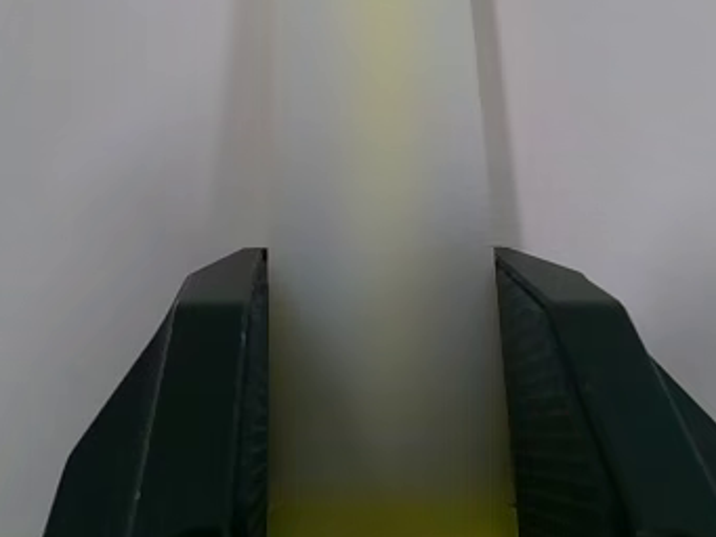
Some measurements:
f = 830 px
(1) The highlighter seen at column 370, row 196 nearer to the lens than the spot at column 561, row 439?
a) No
b) Yes
Solution: a)
(2) Which is more close to camera, the spot at column 404, row 324 or the spot at column 53, row 523?
a) the spot at column 53, row 523
b) the spot at column 404, row 324
Solution: a)
(3) Next, the distance between the highlighter seen at column 370, row 196 and the spot at column 633, row 504.
a) 0.9 in
b) 0.5 in
c) 3.2 in
d) 1.7 in
Solution: d)
(4) Along the viewing direction, how far away is the spot at column 633, row 504?
a) 4.2 in
b) 2.5 in
c) 1.5 in
Solution: b)
(5) Tell me if the spot at column 141, row 460 is beyond 4.2 in from the camera.
a) No
b) Yes
Solution: a)
(6) Tell me the distance from the viewpoint to the spot at column 427, row 489.
a) 2.0 in
b) 5.3 in
c) 3.2 in
Solution: c)
(7) What distance separates the spot at column 479, row 292 from the spot at column 141, row 460?
a) 7.8 in
b) 1.6 in
c) 3.6 in
d) 17.1 in
Solution: b)
(8) Range to the spot at column 479, row 292?
a) 1.7 in
b) 3.5 in
c) 2.4 in
Solution: b)
